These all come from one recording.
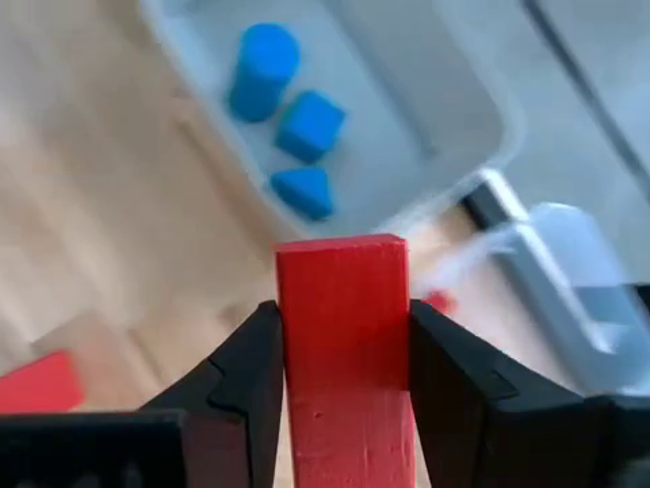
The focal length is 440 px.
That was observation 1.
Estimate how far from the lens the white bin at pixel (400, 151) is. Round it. 0.32 m.
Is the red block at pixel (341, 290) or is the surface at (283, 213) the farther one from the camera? The surface at (283, 213).
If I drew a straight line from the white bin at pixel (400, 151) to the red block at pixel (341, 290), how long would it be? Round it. 0.24 m.
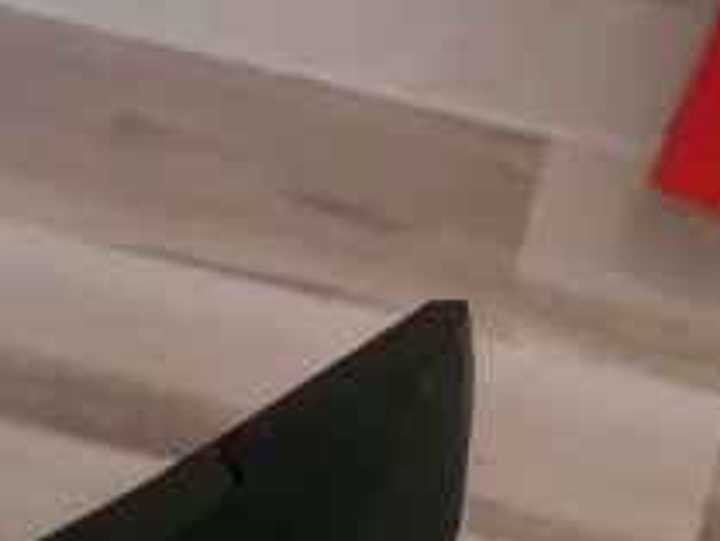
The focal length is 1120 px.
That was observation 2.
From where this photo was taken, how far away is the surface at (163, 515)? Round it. 0.07 m.
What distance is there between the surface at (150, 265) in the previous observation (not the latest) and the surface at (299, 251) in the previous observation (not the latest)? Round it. 0.19 m.
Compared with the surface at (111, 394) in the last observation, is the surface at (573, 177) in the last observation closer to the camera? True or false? True.
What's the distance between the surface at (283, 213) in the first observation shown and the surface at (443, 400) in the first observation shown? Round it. 0.20 m.
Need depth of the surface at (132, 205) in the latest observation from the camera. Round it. 0.25 m.
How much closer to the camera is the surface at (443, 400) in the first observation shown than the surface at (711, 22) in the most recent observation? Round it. 0.13 m.
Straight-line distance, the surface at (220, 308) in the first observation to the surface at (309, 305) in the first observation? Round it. 0.18 m.
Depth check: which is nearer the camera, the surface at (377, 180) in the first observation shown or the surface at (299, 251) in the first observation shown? The surface at (299, 251) in the first observation shown.
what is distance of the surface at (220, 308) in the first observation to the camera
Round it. 0.27 m.
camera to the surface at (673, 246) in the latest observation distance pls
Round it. 0.22 m.
